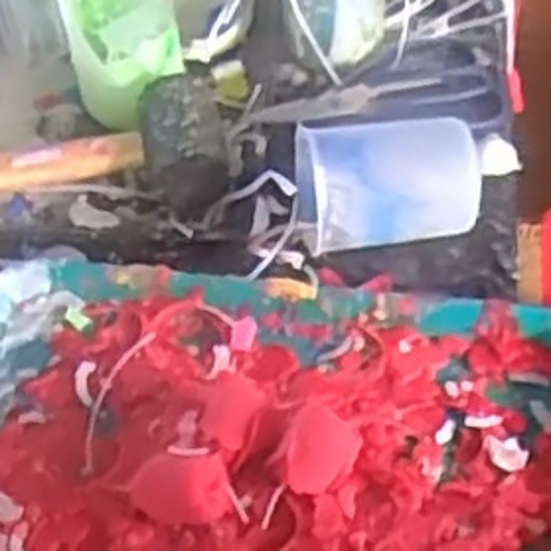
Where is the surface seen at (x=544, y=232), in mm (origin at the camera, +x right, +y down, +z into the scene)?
(215, -34, 965)

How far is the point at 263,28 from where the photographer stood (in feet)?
2.799

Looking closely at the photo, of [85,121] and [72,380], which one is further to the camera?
[85,121]

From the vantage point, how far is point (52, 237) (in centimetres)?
70.6

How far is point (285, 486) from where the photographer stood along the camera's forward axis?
0.590 metres

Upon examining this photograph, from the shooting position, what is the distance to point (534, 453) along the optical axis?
0.615m

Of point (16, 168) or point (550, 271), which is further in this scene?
point (550, 271)

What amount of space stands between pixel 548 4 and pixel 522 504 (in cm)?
75.1

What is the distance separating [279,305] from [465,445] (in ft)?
0.422

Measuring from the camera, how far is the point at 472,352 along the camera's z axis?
654mm

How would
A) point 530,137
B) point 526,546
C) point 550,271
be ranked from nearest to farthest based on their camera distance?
point 526,546
point 550,271
point 530,137

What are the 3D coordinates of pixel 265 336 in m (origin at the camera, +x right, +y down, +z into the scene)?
(-0.006, 0.035, 0.668)

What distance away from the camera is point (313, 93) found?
30.54 inches

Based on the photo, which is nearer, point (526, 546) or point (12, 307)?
point (526, 546)

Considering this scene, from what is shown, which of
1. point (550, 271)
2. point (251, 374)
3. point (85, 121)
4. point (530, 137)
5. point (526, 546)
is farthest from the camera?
point (530, 137)

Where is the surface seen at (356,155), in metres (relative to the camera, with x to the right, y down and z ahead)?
(0.045, -0.066, 0.664)

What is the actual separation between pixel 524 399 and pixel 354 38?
269mm

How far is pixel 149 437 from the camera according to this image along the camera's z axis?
62.1 centimetres

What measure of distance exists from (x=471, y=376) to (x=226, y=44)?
28.9 centimetres

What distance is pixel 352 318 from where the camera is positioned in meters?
0.665

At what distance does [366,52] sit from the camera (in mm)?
784

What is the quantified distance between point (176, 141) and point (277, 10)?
0.612ft

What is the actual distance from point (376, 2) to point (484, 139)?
0.112 metres
